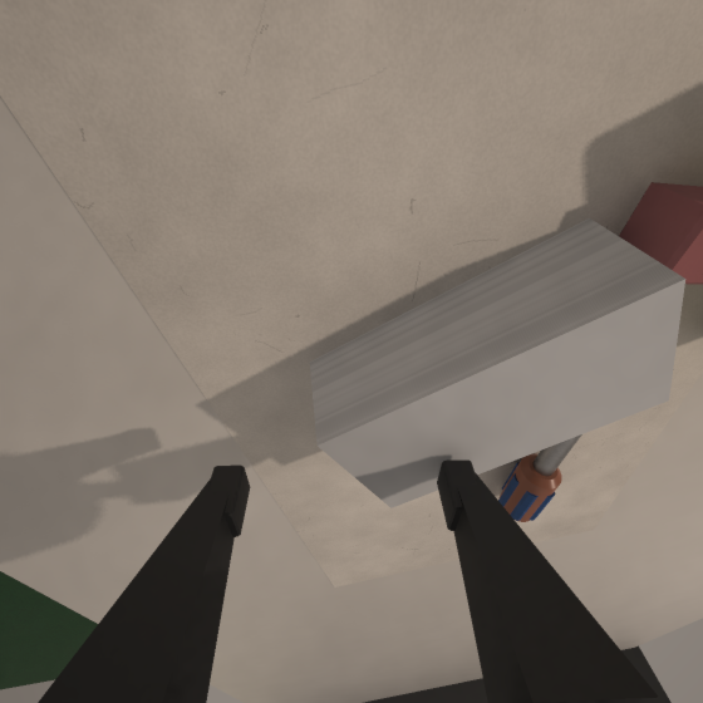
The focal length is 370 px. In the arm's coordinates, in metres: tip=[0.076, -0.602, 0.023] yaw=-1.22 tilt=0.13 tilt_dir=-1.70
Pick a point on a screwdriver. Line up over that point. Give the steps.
Screwdriver: pixel (535, 481)
Spot straight below the gripper: (332, 394)
Offset right in the image ≈ 0.093 m
Offset up in the image ≈ -0.058 m
Image right, in the arm's axes = (cos(yaw), sin(yaw)) = (cos(-1.22), sin(-1.22)) = (0.344, -0.939)
Image up, in the arm's axes = (-sin(yaw), cos(yaw)) = (0.939, 0.344)
Move = offset right × image right + offset up × image up = 0.093 × (0.344, -0.939) + (-0.058) × (0.939, 0.344) = (-0.022, -0.107) m
New position = tip + move = (0.076, -0.602) + (-0.022, -0.107) = (0.054, -0.709) m
Length of the move = √((-0.022)² + (-0.107)²) = 0.109 m
Already lined up (within 0.02 m)? 0.109 ≥ 0.02, so no
